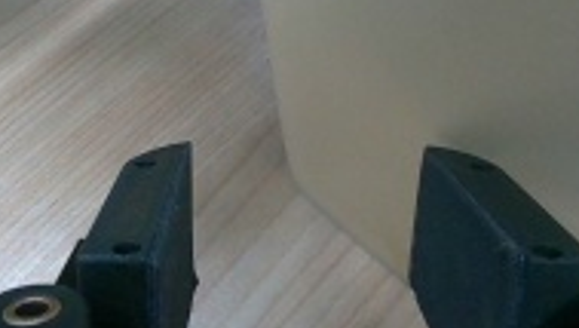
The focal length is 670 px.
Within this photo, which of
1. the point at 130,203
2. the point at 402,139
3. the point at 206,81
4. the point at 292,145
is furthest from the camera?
the point at 206,81

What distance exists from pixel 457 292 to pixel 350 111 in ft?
0.18

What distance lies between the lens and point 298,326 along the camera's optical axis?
15.6cm

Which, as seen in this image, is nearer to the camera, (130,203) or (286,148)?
(130,203)

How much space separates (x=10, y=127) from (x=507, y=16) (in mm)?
143

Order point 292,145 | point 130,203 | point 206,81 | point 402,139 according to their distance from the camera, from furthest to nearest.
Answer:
point 206,81 → point 292,145 → point 402,139 → point 130,203

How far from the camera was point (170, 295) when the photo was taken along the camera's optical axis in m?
0.08

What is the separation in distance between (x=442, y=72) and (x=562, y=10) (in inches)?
0.86

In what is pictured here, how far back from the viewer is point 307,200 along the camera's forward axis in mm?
172

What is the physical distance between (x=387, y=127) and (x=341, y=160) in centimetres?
2.6

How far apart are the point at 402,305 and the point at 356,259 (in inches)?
0.61

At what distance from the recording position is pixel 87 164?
0.18 m

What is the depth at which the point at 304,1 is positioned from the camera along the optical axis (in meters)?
0.12

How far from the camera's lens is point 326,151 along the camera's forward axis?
15.8 cm

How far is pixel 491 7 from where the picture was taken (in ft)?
0.30

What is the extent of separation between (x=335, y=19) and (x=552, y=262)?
0.06 meters

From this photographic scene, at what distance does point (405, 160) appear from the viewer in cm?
13.2

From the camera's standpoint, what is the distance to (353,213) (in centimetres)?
16.3

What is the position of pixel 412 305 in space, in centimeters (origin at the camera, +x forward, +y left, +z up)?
(15.8, -2.9, -3.3)

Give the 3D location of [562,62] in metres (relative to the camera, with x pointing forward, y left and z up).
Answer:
(0.091, -0.036, 0.013)

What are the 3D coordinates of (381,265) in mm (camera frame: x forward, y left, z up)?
(163, -22, -25)

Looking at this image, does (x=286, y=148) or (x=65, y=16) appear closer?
(x=286, y=148)

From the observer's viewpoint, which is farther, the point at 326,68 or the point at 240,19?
the point at 240,19
